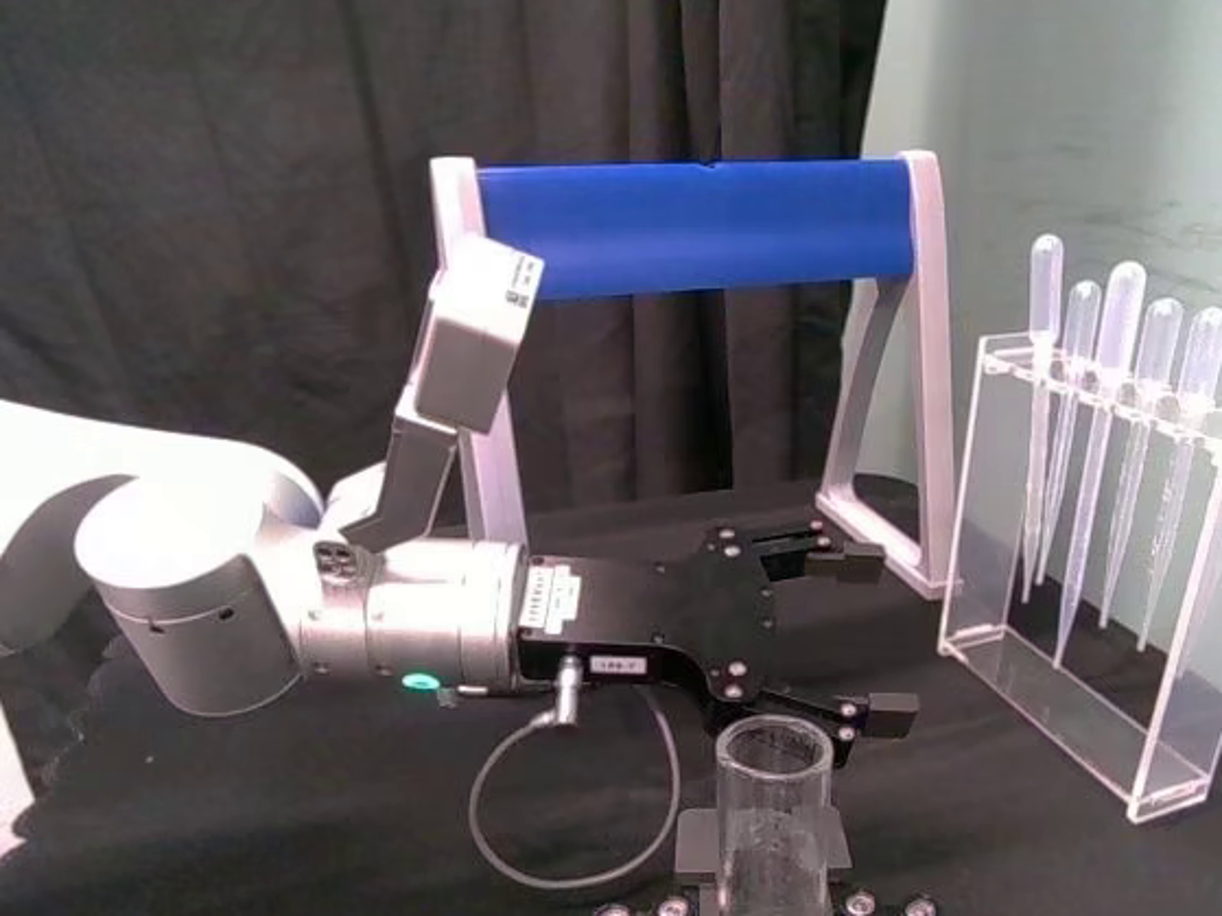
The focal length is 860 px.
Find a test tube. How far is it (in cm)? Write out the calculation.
Pixel: (774, 757)
Endpoints: (721, 862), (826, 863)
Apparent size = √((826 - 721)² + (863 - 862)²) = 105 px
Real size ≈ 1.7 cm
Depth = focal length × real size / apparent size = 860 × 1.7 / 105 = 13.9 cm
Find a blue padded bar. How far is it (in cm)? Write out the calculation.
Pixel: (731, 224)
Endpoints: (694, 164), (698, 286)
Apparent size = √((698 - 694)² + (286 - 164)²) = 122 px
Real size ≈ 6.7 cm
Depth = focal length × real size / apparent size = 860 × 6.7 / 122 = 47.2 cm
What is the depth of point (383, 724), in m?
0.472
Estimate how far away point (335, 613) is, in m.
0.322
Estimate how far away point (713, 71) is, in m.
0.854
